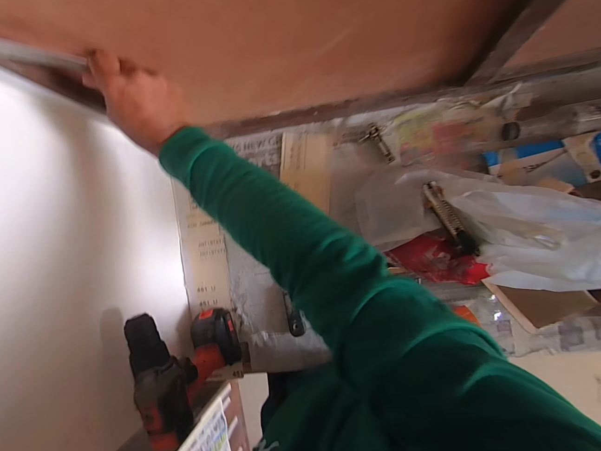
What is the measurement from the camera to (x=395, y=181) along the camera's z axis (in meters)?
0.462

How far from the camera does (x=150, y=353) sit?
410 mm

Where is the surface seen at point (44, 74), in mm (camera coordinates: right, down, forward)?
(-298, -177, 337)

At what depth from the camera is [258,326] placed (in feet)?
1.965

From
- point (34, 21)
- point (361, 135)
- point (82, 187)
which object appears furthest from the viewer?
point (361, 135)

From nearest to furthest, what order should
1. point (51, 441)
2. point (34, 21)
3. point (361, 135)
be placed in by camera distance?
point (34, 21)
point (51, 441)
point (361, 135)

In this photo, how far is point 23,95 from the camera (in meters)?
0.349

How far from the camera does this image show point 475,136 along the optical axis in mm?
524

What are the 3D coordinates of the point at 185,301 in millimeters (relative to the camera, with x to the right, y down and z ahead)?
(-246, 162, 618)

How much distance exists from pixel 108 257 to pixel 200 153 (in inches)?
10.63

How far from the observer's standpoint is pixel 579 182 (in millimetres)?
469

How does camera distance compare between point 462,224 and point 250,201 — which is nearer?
point 250,201

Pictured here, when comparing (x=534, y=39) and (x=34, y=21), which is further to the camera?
(x=534, y=39)

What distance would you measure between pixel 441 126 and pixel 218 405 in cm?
131.5

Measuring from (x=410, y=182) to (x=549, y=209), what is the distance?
195mm

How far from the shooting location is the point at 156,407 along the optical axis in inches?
15.63

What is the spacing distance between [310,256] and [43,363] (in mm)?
362

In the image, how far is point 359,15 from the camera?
0.323 meters

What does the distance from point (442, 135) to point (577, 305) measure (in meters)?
0.350

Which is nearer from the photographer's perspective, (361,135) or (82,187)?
(82,187)

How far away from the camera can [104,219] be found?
455 mm

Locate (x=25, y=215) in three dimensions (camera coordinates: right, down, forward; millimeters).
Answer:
(-330, -13, 350)

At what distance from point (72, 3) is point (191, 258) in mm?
460
